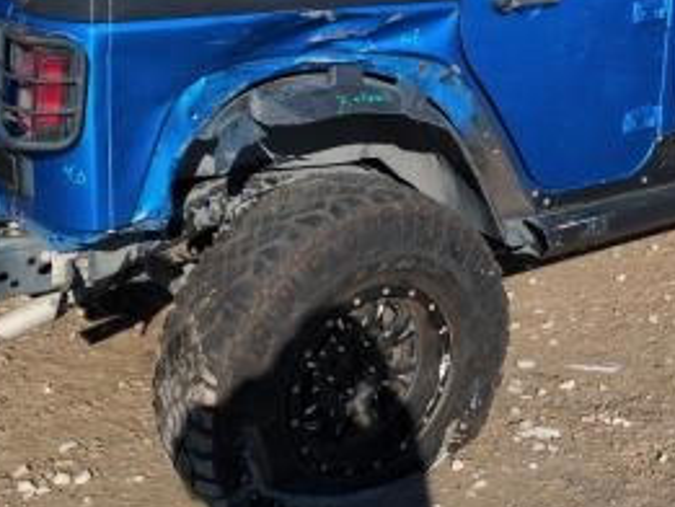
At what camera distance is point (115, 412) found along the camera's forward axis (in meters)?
4.24

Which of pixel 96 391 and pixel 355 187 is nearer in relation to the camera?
pixel 355 187

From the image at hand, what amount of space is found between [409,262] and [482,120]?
20.4 inches

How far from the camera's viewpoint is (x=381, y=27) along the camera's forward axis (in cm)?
345

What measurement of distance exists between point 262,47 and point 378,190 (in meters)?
0.49

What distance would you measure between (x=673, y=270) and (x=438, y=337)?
2.18 m

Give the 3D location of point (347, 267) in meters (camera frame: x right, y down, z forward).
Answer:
(0.03, 0.03, 3.32)

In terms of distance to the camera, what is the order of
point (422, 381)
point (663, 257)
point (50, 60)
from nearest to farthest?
point (50, 60), point (422, 381), point (663, 257)

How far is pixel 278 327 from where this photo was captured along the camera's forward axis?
325cm

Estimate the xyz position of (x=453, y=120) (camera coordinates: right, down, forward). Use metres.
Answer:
(0.33, -0.37, 3.61)

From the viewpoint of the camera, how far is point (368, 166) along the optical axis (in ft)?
12.2

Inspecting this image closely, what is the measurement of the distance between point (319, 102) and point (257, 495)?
1.03 meters

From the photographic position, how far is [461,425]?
12.3 ft

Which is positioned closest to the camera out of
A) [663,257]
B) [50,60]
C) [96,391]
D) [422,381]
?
[50,60]

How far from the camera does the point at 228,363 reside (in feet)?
10.6

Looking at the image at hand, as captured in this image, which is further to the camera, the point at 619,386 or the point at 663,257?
the point at 663,257

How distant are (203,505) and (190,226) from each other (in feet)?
2.64

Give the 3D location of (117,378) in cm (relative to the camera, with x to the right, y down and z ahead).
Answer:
(-73, 41, 449)

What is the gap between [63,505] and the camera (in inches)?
146

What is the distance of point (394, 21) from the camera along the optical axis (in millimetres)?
3468

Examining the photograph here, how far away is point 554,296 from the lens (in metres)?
5.25

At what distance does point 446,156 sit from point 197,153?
78 centimetres
